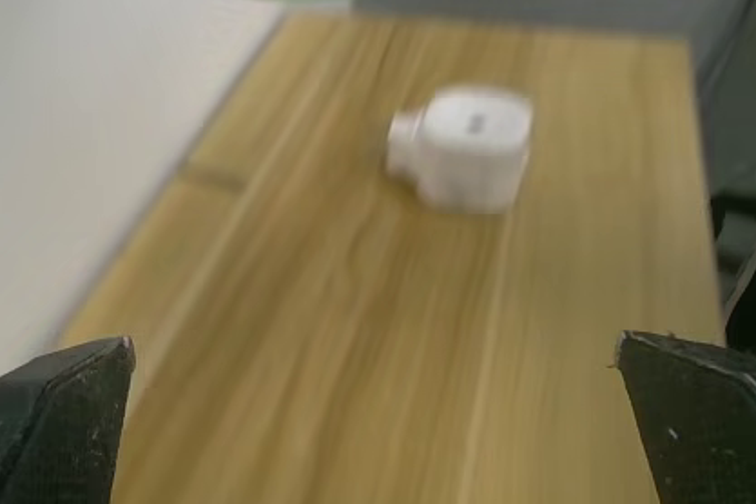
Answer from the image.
### Determine whether the mosquito repellent heater at pixel <463, 145> is narrower than 20cm.
A: No
B: Yes
B

